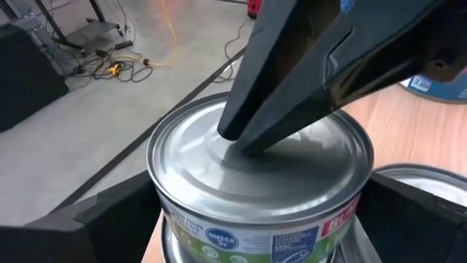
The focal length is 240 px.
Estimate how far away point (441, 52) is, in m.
0.077
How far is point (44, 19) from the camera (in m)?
2.277
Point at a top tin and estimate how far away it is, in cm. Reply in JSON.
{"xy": [289, 185], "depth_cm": 7.7}
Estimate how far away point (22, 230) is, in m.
0.042
